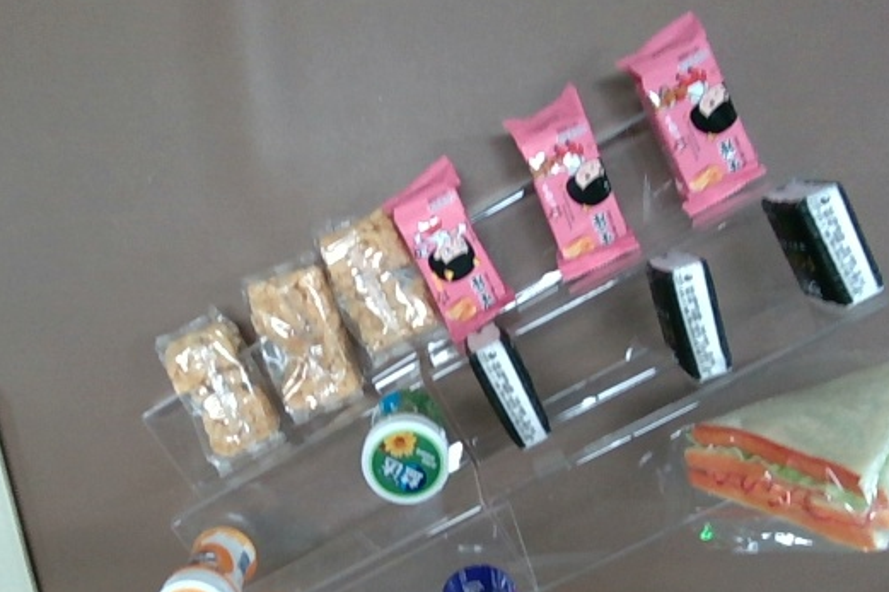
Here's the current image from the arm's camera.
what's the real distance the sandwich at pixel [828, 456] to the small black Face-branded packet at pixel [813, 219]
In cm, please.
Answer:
15.3 cm.
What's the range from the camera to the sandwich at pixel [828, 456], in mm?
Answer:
327 mm.
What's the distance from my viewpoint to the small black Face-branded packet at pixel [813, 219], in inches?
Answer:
15.3 in.
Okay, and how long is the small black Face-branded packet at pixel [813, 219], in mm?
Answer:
85 mm.
